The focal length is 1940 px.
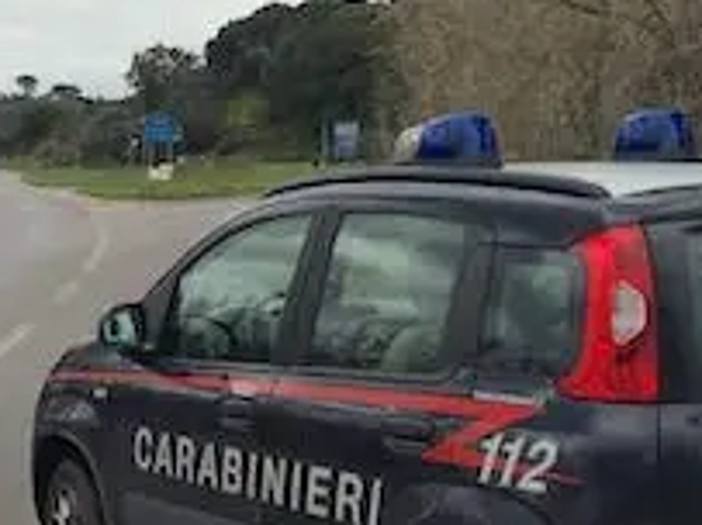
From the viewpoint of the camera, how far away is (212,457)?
6235 mm

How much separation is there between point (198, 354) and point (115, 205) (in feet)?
152

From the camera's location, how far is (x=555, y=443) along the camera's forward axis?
4.90m

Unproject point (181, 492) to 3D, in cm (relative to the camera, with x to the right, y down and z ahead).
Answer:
(-56, 76, 642)

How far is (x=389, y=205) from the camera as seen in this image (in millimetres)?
5860

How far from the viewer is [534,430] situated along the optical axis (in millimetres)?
4974

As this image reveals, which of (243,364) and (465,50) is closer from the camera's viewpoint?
(243,364)

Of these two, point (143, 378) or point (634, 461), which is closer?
point (634, 461)

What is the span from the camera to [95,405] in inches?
277

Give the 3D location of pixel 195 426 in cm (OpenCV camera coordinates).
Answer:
(-51, 54, 634)

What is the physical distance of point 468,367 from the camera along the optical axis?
526 cm

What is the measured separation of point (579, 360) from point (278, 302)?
1.46 m

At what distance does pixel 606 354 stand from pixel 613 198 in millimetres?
468

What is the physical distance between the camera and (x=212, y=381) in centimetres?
632

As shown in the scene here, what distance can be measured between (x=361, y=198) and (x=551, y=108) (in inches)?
740

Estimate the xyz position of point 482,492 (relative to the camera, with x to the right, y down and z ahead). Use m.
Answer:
(0.33, 0.59, 5.06)

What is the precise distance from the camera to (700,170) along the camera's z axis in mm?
5710

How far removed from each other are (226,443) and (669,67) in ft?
43.9

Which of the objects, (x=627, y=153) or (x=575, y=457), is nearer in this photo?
(x=575, y=457)

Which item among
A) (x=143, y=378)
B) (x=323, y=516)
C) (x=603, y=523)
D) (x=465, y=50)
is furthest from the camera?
(x=465, y=50)

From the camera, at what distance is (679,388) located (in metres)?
4.90

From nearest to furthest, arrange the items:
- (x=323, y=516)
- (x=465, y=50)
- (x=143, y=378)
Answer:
(x=323, y=516) < (x=143, y=378) < (x=465, y=50)

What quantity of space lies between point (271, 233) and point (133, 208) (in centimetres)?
4360
